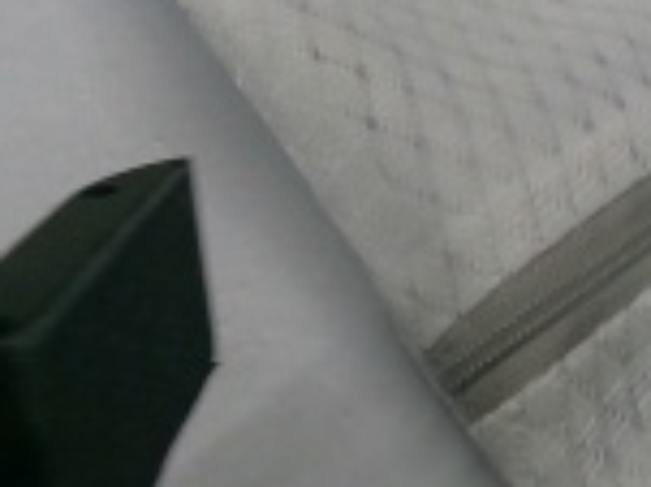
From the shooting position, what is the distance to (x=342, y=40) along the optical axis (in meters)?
0.155

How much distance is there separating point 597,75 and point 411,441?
6.7 centimetres

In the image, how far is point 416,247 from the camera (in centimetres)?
13.8

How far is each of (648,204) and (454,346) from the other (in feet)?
0.124

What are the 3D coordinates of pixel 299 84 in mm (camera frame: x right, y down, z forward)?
(-4, -26, 152)

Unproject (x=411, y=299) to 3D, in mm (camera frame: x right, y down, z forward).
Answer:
(13, 8, 135)

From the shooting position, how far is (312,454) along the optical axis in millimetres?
129

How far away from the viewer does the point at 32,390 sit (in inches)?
2.86

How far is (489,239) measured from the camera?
137mm

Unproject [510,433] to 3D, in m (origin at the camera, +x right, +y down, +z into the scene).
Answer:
(0.026, 0.026, 0.126)

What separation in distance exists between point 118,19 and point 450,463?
0.093 meters

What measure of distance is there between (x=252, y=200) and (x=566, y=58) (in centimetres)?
5.6

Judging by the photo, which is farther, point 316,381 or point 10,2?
point 10,2

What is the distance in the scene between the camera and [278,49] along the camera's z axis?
0.510 feet

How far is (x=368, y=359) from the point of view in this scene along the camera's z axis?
0.133 m

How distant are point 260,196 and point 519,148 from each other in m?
0.041

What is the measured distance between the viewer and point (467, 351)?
131 mm

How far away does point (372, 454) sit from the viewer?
0.128 meters

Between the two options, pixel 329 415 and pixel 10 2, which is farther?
pixel 10 2

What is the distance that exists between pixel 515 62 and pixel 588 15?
0.016 m
